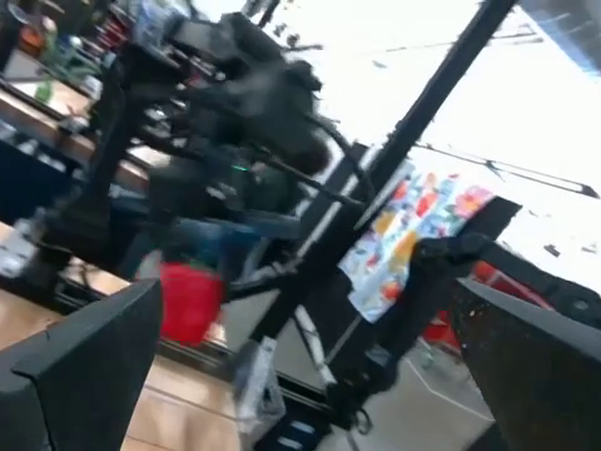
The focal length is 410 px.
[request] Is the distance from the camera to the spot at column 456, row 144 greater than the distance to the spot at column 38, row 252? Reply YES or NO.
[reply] YES.
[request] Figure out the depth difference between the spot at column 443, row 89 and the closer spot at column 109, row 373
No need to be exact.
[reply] 56 centimetres.
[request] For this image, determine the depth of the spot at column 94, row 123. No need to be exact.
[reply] 165 centimetres.
